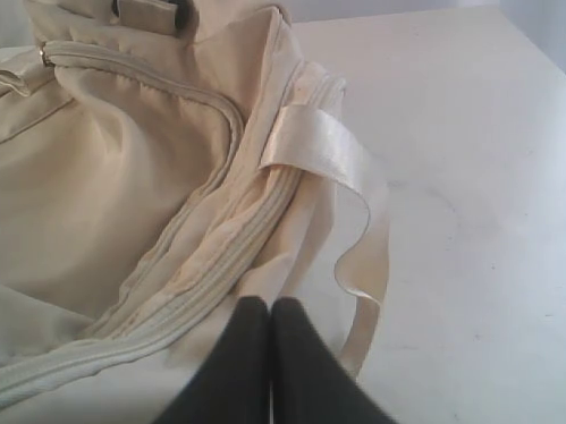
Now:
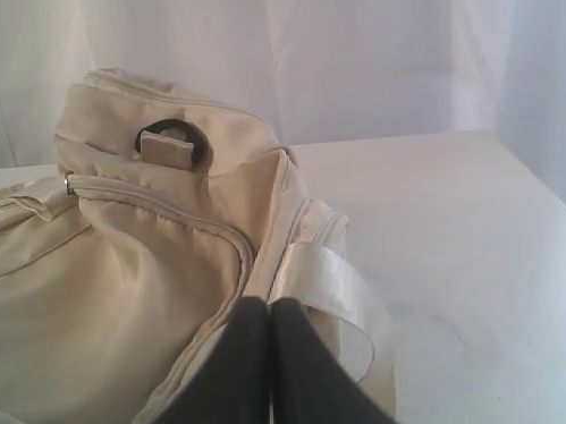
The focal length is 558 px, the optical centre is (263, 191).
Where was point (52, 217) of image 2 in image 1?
[30, 91]
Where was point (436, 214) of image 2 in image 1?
[435, 93]
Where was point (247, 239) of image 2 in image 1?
[237, 107]
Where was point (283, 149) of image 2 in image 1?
[275, 6]
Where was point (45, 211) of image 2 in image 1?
[23, 86]
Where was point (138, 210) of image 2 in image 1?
[119, 77]
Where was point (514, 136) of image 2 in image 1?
[521, 15]
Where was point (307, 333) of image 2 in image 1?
on the gripper
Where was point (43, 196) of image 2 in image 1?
[19, 69]
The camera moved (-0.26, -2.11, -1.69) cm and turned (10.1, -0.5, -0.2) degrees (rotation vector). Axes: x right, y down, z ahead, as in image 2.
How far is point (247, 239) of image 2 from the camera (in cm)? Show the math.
Same point in image 1: (237, 107)
Lens distortion: small
Corrected for the turn = (237, 107) rotated by (-10.1, 0.5, 0.2) degrees = (242, 206)
Shift in y = 206 - 239 = -33 px
Pixels from centre = 206 - 191 = 15 px
Depth = (focal length * move down - pixels from centre * move ahead) / shift = (558 * (-2.11) - 15 * (-1.69)) / (-33) = (-1177.38 - (-25.35)) / (-33) = -1152.03 / (-33) = 34.9 cm
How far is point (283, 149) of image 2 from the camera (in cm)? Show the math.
Same point in image 1: (275, 6)
Lens distortion: small
Corrected for the turn = (275, 6) rotated by (-10.1, 0.5, 0.2) degrees = (280, 110)
Shift in y = 110 - 149 = -39 px
Pixels from centre = 110 - 191 = -81 px
Depth = (focal length * move down - pixels from centre * move ahead) / shift = (558 * (-2.11) - (-81) * (-1.69)) / (-39) = (-1177.38 - 136.89) / (-39) = -1314.27 / (-39) = 33.7 cm
